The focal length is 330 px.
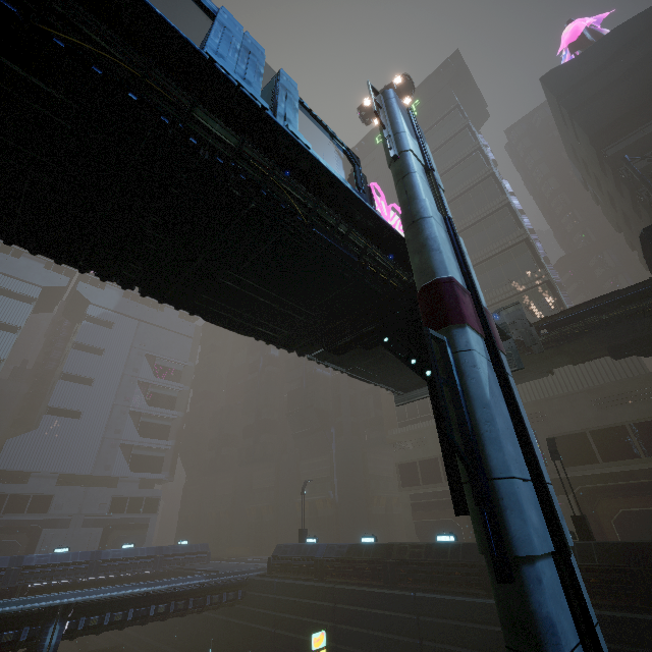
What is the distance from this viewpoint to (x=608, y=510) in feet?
78.9

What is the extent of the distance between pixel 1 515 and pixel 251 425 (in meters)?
35.0

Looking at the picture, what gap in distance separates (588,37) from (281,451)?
64.9 metres

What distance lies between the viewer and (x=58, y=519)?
4906 centimetres

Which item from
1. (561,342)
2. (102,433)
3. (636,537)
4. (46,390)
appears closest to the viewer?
(561,342)

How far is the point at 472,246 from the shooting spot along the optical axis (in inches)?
1624

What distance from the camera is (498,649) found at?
47.0 feet

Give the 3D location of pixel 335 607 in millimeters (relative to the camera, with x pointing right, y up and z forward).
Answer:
(605, -17619, 20391)

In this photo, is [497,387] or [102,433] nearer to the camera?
[497,387]

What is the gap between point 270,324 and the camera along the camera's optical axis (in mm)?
9445

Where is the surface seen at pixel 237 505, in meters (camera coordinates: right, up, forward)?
(-14.93, -30.47, 55.25)

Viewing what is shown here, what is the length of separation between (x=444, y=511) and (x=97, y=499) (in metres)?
54.2

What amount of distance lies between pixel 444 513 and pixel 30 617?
103 feet

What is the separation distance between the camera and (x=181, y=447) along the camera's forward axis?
70.4 metres

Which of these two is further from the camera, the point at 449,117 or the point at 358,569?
the point at 449,117

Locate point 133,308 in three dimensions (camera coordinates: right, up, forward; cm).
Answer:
(-4112, 382, 6981)

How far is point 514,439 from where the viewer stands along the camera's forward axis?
5242mm

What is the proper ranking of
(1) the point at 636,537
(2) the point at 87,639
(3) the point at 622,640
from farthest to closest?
1. (2) the point at 87,639
2. (1) the point at 636,537
3. (3) the point at 622,640

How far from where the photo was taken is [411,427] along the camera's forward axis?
37781 mm

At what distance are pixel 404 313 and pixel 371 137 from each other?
71.1 meters

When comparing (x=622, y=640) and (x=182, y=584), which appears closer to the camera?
(x=622, y=640)

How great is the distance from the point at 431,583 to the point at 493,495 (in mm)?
17960

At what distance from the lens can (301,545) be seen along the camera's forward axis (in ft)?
83.3
